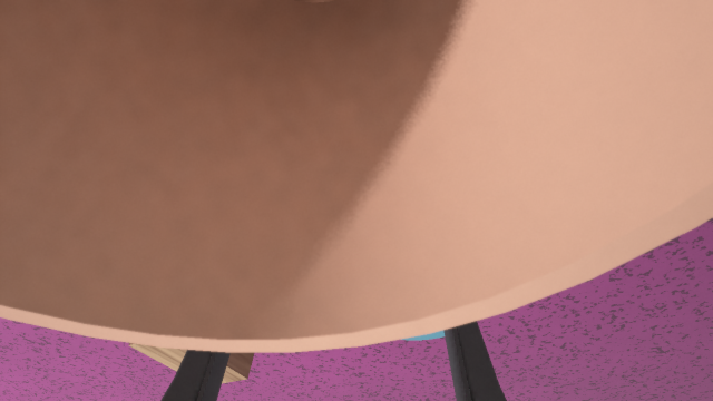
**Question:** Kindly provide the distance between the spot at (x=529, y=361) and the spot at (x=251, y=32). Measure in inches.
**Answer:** I'd say 10.1 in.

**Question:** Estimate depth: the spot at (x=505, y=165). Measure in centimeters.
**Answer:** Close to 3.5 cm.

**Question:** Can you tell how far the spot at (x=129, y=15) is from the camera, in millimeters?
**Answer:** It's 60 mm away.

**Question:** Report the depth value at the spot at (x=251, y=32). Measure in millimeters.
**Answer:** It's about 78 mm away.

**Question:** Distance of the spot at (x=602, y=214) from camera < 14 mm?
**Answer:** No

